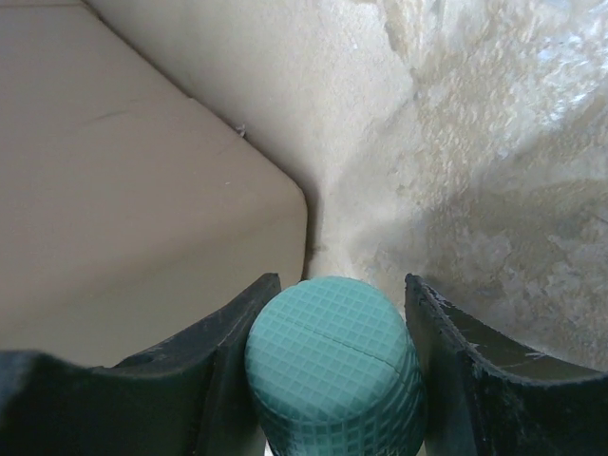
Which is further off, point (344, 317) or point (68, 192)? -> Point (68, 192).
Checking: how far is point (205, 371) from my camera right now? No need to be exact. -> 7 centimeters.
From the camera, how far is point (82, 136)? No need to be exact. -> 19 centimeters.
What's the camera's distance to point (549, 41)? No need to be exact. -> 9 centimeters.
What's the distance to point (308, 295) from the camera position? No need to be exact. -> 10 centimeters.
